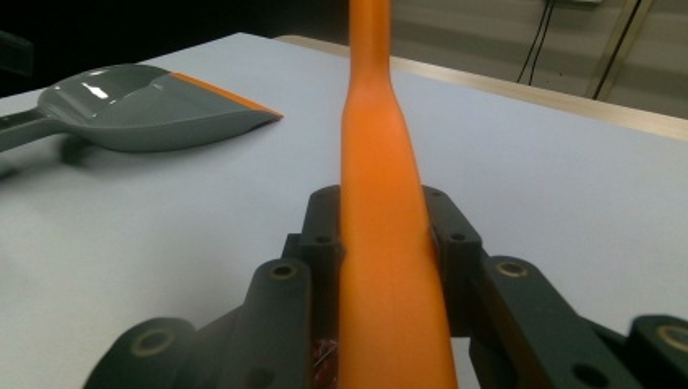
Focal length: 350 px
**Question:** Order the handle at (388, 243) and the spot at (602, 55) by distance to the camera: which is closest?
**Answer:** Comparing how far the handle at (388, 243) and the spot at (602, 55) are from the camera, the nearer is the handle at (388, 243).

**Question:** Please give distance of the handle at (388, 243) from the spot at (253, 175). Roughly is fine.
**Answer:** Straight-line distance, the handle at (388, 243) to the spot at (253, 175): 18 cm.

**Question:** Which is nearest the camera out of the spot at (103, 175) and the spot at (461, 65)?
**Answer:** In this photo, of the spot at (103, 175) and the spot at (461, 65), the one closer to the camera is the spot at (103, 175).

**Question:** Measure the straight-line distance from the spot at (346, 349) to the spot at (461, 65). Roughly is fine.
**Answer:** From the spot at (346, 349) to the spot at (461, 65) it is 148 cm.

**Question:** If you measured from the camera, would the spot at (346, 349) or the spot at (106, 279) be closer?
**Answer:** Of the spot at (346, 349) and the spot at (106, 279), nearest the camera position is the spot at (346, 349).

